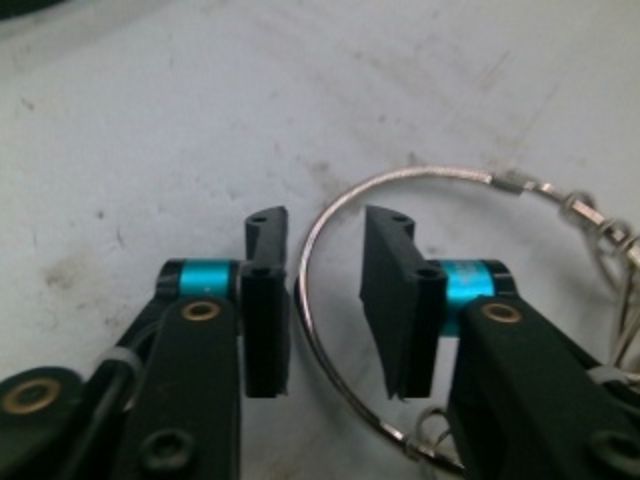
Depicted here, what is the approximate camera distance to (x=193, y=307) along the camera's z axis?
0.069 m

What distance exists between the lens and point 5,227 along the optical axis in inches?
4.08

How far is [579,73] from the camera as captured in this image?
18.0 cm

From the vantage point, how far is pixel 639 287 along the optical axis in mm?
124

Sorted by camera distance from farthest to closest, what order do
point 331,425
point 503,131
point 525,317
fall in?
point 503,131
point 331,425
point 525,317

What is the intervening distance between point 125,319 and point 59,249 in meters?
0.026

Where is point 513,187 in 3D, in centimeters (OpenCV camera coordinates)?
(6.1, -1.7, 14.2)

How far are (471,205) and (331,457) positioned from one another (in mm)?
83

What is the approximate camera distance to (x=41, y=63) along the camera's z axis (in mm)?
132

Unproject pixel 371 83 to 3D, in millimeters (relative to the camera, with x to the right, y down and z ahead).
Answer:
(18, -56, 155)

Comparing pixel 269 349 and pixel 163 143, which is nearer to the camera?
pixel 269 349

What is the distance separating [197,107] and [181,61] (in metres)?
0.022

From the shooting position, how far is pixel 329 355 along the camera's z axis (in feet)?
0.343

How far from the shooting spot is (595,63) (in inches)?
7.30

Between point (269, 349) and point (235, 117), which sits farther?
point (235, 117)

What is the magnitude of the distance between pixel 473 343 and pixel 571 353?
0.048 ft

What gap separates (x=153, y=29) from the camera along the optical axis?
0.488 ft

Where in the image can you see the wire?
(405, 181)
